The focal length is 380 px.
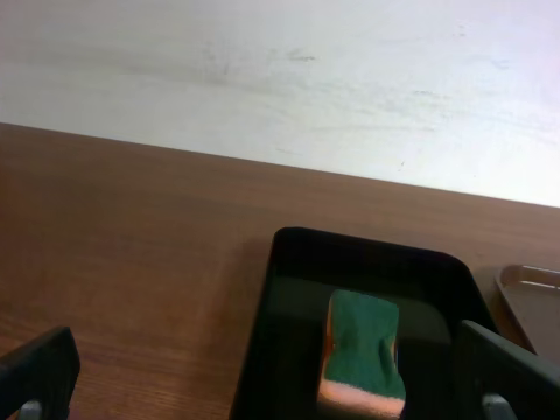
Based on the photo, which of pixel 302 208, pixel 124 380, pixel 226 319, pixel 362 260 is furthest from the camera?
pixel 302 208

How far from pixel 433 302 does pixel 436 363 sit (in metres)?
0.074

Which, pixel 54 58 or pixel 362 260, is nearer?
pixel 362 260

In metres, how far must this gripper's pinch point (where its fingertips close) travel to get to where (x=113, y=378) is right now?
0.220

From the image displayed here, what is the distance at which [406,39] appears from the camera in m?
0.534

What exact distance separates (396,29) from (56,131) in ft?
1.876

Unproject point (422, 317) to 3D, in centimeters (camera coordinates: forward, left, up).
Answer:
(35.8, -13.4, -10.1)

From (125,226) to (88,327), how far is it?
14.8 cm

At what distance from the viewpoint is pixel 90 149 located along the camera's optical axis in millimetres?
591

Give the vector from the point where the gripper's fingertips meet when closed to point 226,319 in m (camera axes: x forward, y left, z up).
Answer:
(0.231, 0.042, -0.060)

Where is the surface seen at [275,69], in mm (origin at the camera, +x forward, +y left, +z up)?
(572, 6, 212)

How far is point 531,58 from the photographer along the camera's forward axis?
528 millimetres

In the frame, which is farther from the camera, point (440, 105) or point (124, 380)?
point (440, 105)

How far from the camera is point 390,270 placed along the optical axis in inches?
14.88

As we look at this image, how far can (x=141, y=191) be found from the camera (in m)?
0.497

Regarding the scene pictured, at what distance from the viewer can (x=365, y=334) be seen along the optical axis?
29.1 cm

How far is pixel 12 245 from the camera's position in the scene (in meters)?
0.368

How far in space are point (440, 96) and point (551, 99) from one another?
15.2 centimetres

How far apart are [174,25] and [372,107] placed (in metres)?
0.322

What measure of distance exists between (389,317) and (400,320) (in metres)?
0.051

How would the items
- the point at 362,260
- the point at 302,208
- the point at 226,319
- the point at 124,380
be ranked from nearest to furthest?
the point at 124,380 → the point at 226,319 → the point at 362,260 → the point at 302,208

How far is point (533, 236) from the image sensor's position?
1.744 ft

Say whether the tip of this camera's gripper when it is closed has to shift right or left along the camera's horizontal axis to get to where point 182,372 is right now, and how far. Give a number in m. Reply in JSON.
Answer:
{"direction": "left", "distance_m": 0.067}

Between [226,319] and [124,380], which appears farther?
[226,319]

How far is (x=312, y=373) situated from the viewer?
0.948 feet

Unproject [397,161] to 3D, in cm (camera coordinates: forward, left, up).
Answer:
(61.8, -18.9, 7.8)

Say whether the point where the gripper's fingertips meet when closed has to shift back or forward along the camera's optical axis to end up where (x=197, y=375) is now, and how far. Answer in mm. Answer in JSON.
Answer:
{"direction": "forward", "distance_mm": 180}
